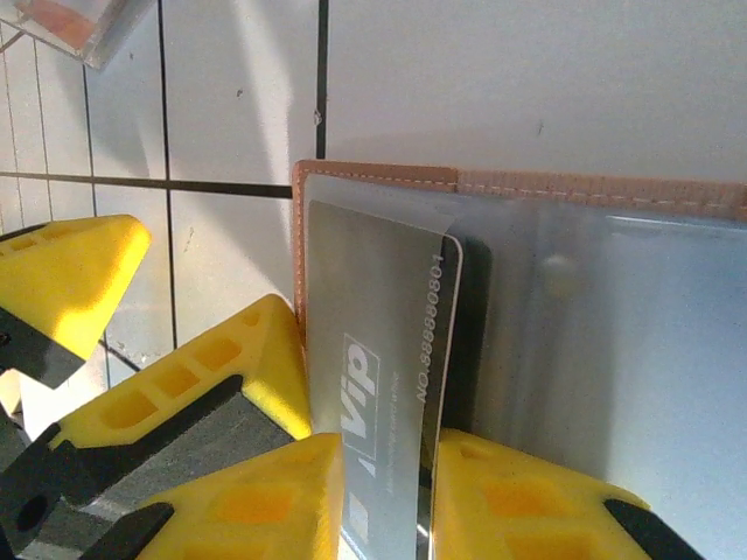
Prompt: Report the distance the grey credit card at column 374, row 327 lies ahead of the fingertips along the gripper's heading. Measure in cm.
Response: 1.3 centimetres

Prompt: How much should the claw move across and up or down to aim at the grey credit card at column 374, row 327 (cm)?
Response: 0.2 centimetres left, 2.2 centimetres up

